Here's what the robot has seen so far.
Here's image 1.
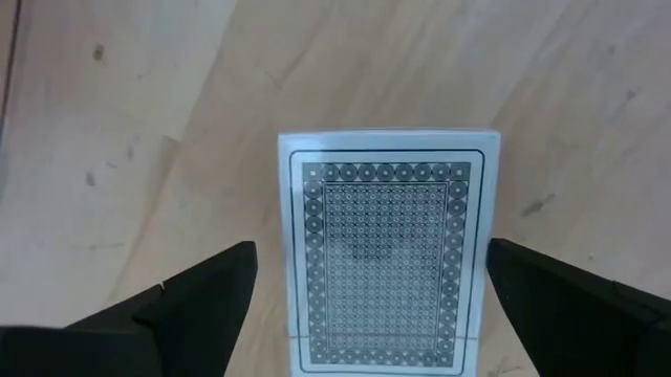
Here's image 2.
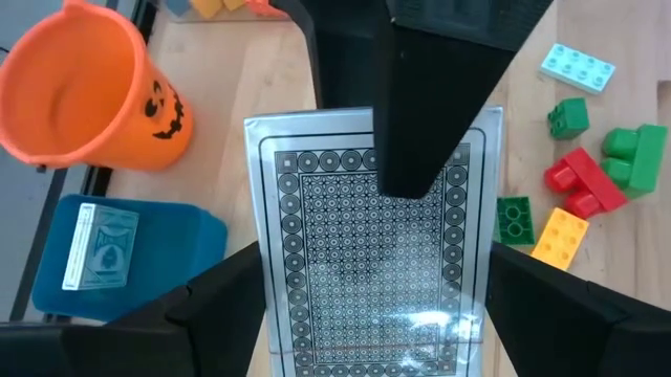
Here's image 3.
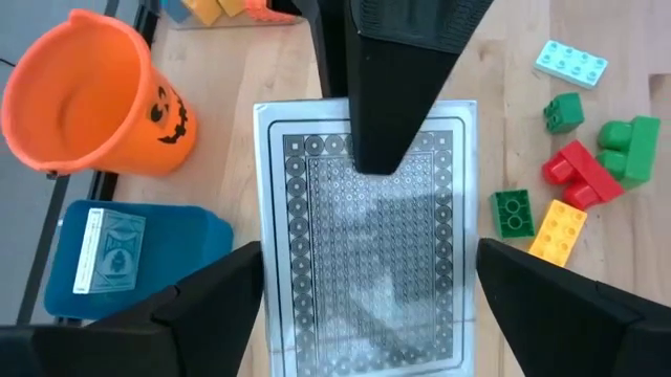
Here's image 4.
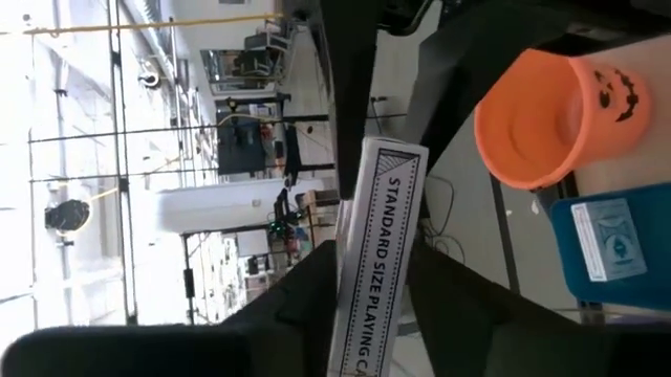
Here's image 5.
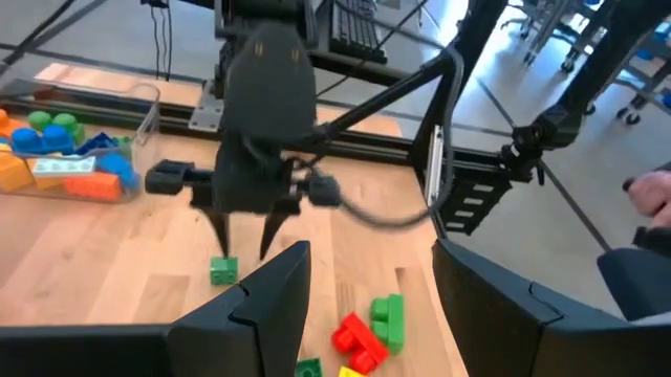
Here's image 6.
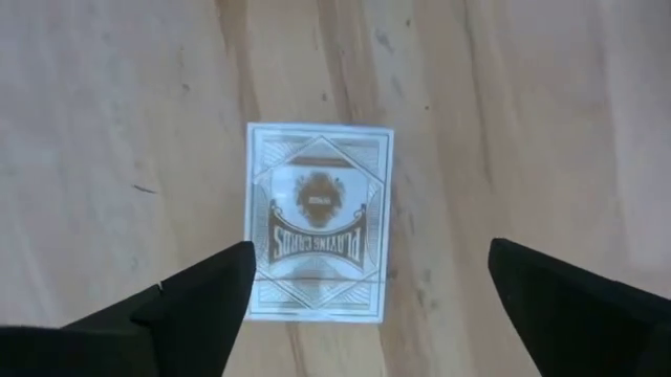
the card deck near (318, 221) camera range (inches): 6.1
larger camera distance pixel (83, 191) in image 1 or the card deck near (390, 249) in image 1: pixel (83, 191) in image 1
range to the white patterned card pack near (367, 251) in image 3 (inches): 4.0
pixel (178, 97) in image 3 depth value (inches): 15.6
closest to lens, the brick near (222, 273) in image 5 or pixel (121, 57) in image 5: brick near (222, 273) in image 5
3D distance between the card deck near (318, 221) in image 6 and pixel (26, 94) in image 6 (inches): 6.1
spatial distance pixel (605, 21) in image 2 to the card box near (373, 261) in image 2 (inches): 17.5
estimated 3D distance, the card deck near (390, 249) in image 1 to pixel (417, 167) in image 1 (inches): 1.1
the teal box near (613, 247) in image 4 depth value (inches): 15.3
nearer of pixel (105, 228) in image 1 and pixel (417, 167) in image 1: pixel (417, 167) in image 1
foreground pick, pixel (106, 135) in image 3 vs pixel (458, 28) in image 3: pixel (458, 28) in image 3
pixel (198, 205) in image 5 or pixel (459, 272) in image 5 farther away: pixel (198, 205) in image 5
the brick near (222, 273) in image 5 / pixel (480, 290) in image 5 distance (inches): 15.5
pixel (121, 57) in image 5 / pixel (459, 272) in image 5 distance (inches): 110.1
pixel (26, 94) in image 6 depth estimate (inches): 6.4
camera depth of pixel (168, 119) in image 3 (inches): 14.4
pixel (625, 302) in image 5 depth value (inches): 40.1
